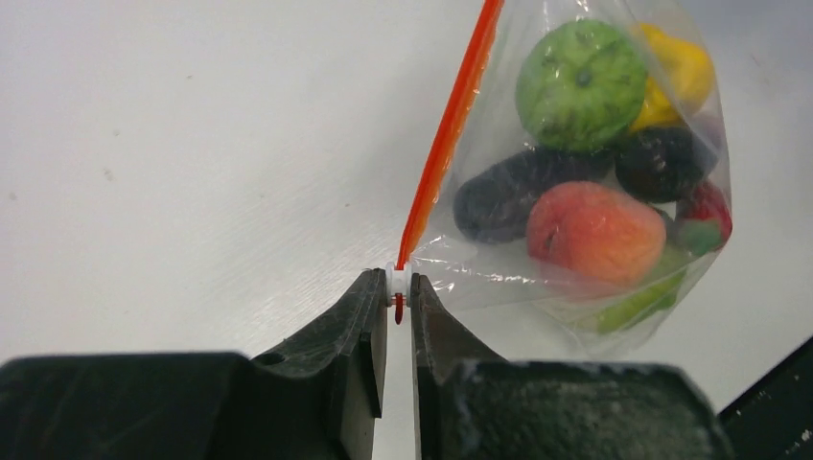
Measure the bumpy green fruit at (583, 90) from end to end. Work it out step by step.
True span: about 7.3 cm
Endpoints: (536, 46), (625, 129)
Apparent span = sqrt((625 - 536)^2 + (129 - 46)^2) = 122 px
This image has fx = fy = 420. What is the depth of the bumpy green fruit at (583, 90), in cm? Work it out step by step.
Depth = focal length * true span / apparent span = 420 * 7.3 / 122 = 25.1 cm
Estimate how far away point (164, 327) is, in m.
0.32
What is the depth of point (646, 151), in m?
0.23
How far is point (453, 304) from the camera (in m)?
0.32
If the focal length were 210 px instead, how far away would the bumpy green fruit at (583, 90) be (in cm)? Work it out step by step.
Depth = focal length * true span / apparent span = 210 * 7.3 / 122 = 12.6 cm
